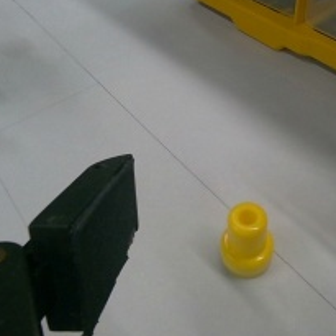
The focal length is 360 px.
[INFO] point (131,150) z distance from camera: 242 mm.
[INFO] more distant: point (220,172) or the small yellow plastic plug seen at (248,240): Point (220,172).
[INFO] the small yellow plastic plug seen at (248,240) to point (43,264) dist: 99 mm.
